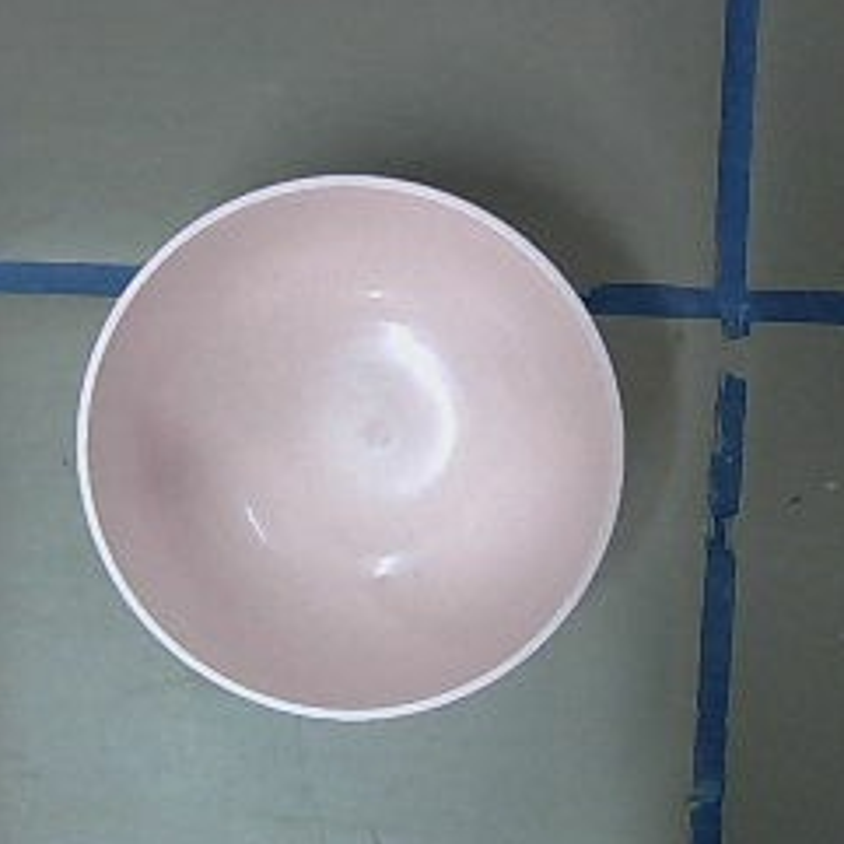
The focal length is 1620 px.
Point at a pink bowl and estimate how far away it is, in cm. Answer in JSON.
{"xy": [351, 411], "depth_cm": 50.3}
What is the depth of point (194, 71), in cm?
50.0
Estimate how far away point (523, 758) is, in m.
0.520
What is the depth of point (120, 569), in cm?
44.7
